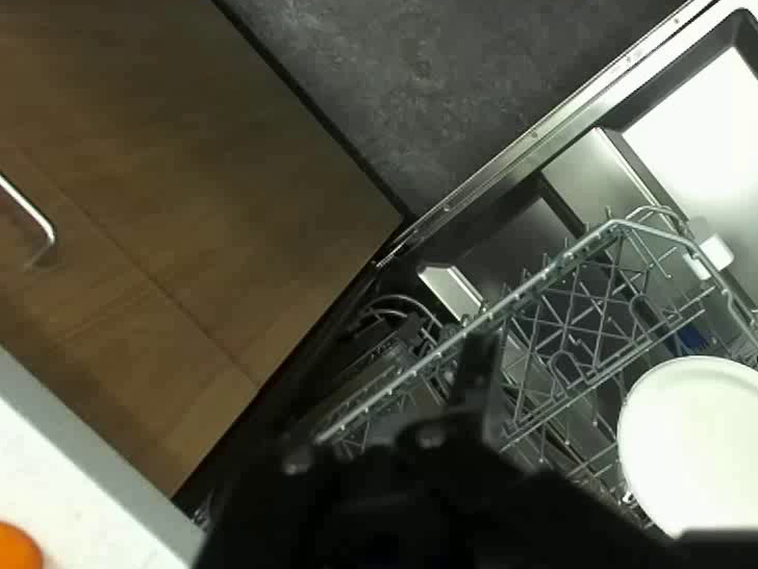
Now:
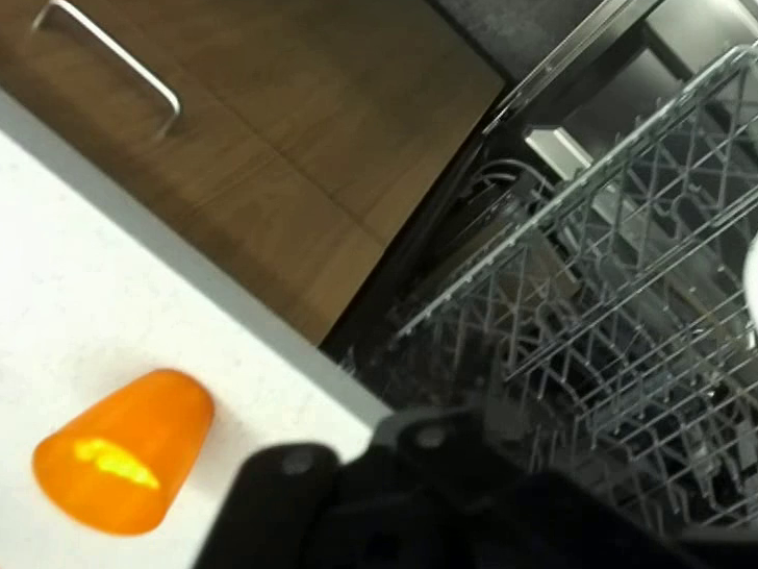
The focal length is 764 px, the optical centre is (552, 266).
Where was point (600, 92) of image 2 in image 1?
[495, 235]
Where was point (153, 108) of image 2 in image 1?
[25, 236]
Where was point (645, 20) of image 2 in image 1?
[540, 171]
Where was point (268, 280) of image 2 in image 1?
[125, 423]
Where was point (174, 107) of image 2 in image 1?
[48, 237]
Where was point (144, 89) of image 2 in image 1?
[18, 216]
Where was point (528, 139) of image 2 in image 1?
[421, 275]
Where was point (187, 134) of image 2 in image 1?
[59, 265]
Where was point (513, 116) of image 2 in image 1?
[408, 252]
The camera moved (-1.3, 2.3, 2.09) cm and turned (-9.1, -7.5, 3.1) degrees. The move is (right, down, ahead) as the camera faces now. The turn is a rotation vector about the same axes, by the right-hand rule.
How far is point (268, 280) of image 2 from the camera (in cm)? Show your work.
In image 1: (125, 423)
Lens distortion: small
Without the rotation = (125, 423) rotated by (9.1, 7.5, -3.1) degrees = (260, 312)
Shift in y = 312 − 280 = 32 px
Pixels from centre = 312 − 266 = 46 px
Depth = (focal length × move down − pixels from centre × move ahead) / shift = (764 × 2.3 − 46 × 2.09) / 32 = (1757.2 − 96.14) / 32 = 1661.06 / 32 = 51.9 cm
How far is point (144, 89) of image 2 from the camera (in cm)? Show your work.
In image 1: (18, 216)
Lens distortion: small
Without the rotation = (18, 216) rotated by (9.1, 7.5, -3.1) degrees = (142, 126)
Shift in y = 126 − 89 = 37 px
Pixels from centre = 126 − 266 = -140 px
Depth = (focal length × move down − pixels from centre × move ahead) / shift = (764 × 2.3 − (-140) × 2.09) / 37 = (1757.2 − (-292.6)) / 37 = 2049.8 / 37 = 55.4 cm
